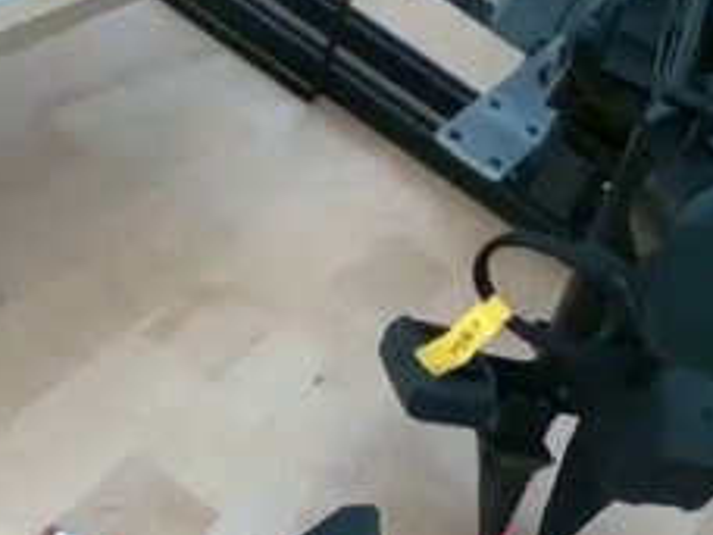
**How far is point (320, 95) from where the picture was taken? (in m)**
0.669 m, roughly.

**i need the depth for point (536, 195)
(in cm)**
About 62.5 cm.

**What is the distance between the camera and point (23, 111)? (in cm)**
Maybe 57.8 cm.

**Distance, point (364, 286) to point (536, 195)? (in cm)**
They're about 13.5 cm apart.

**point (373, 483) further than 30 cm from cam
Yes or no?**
Yes.

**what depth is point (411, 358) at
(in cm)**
Point (411, 358) sits about 39.3 cm away.

